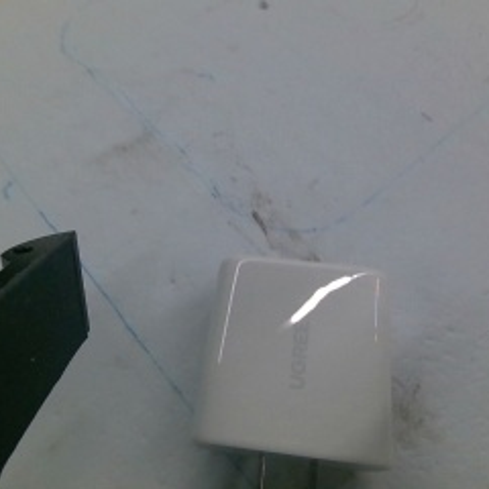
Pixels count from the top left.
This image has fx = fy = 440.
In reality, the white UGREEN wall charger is 0.045 m wide.
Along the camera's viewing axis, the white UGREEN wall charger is 0.106 m out.
